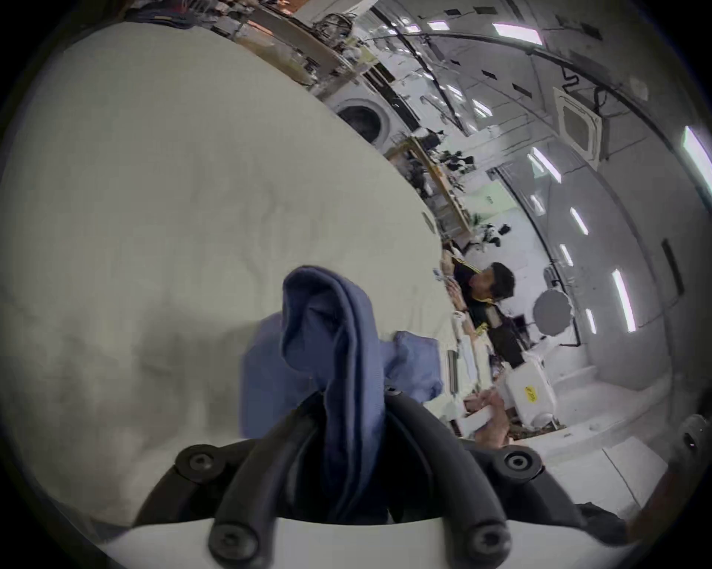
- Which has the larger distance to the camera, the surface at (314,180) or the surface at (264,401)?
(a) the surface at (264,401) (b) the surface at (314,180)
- (b) the surface at (314,180)
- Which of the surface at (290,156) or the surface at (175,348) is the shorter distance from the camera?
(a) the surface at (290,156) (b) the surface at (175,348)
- (b) the surface at (175,348)
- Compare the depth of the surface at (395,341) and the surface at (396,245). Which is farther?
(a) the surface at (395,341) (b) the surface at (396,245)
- (b) the surface at (396,245)
